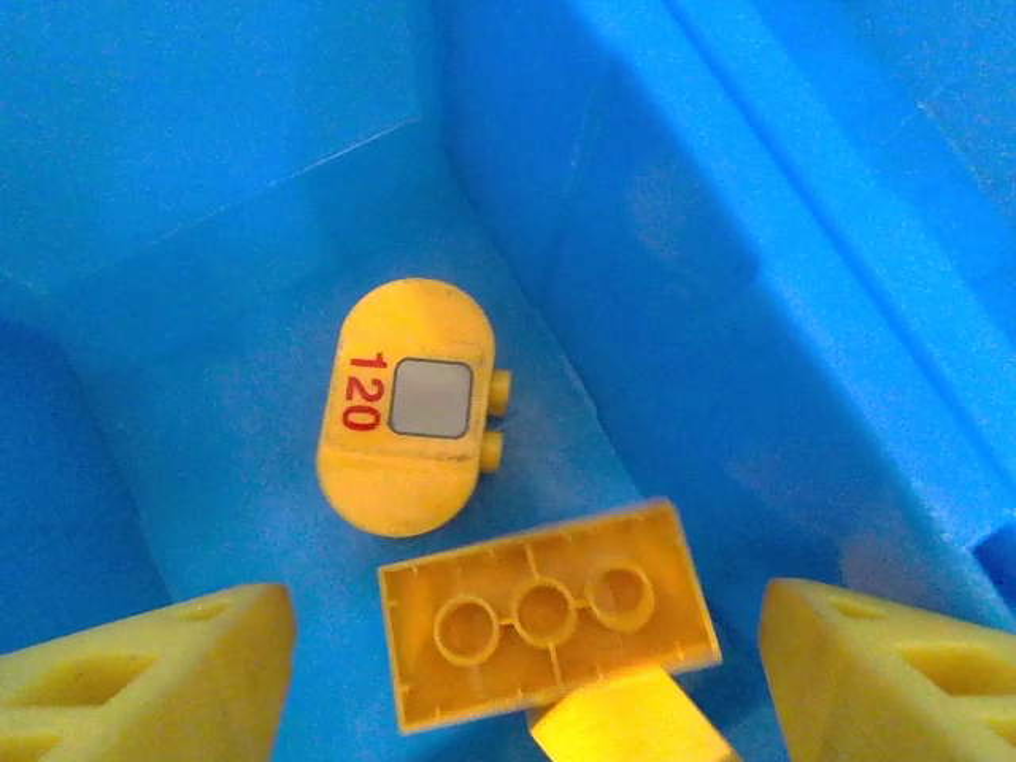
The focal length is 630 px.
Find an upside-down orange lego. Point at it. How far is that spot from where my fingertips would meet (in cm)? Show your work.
Where the fingertips would meet: pixel (524, 616), depth ≈ 9.3 cm
Upside-down orange lego: pixel (548, 627), depth ≈ 12.0 cm
Forward = object depth - fingertip depth = 12.0 - 9.3 = 2.7 cm
Right of the fingertips ≈ 0.5 cm
Down from the fingertips ≈ 1.2 cm
Total distance = √(forward² + right² + down²) = √(2.7² + 0.5² + 1.2²) = 3.0 cm
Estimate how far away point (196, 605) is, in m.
0.082
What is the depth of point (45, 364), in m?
0.165
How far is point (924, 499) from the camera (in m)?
0.071
